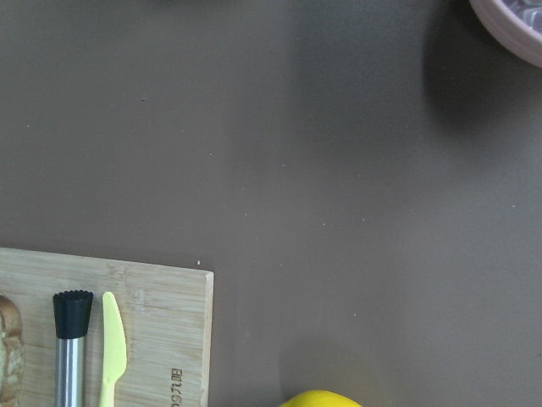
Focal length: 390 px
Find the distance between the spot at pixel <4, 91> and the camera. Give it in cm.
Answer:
40.3 cm from the camera.
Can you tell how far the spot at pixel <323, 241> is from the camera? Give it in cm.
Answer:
About 33.0 cm.
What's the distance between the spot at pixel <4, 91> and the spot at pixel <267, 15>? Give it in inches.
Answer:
approx 11.1 in
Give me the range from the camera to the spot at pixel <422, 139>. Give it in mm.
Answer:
Around 312 mm.
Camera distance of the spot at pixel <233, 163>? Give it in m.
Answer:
The spot at pixel <233, 163> sits about 0.347 m away.
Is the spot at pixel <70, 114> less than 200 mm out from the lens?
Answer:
No.
